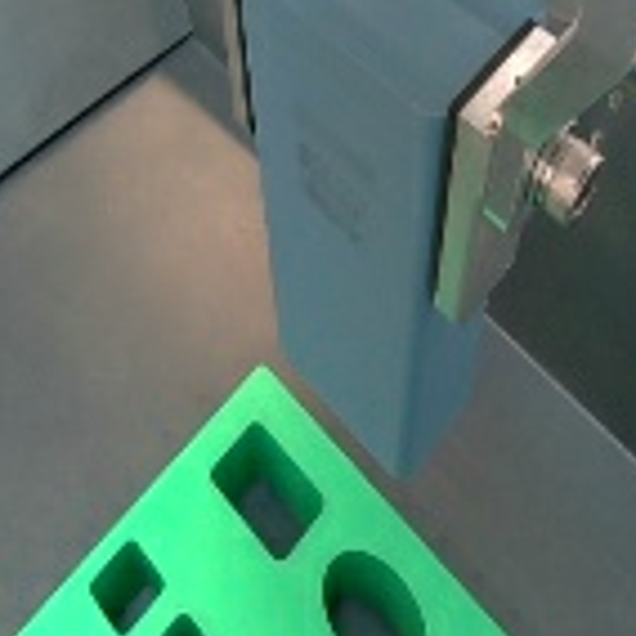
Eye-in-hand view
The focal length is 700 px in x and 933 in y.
- the surface at (463, 6) camera range: 122 millimetres
- the surface at (6, 38) distance from lens: 499 millimetres
- less depth (the surface at (33, 584) vs the surface at (544, 405)): The surface at (33, 584)
- far object the surface at (306, 611) vs the surface at (369, 55): The surface at (306, 611)
- the surface at (2, 221) camera distance: 485 millimetres
- range the surface at (463, 6) to the surface at (33, 584): 345 millimetres
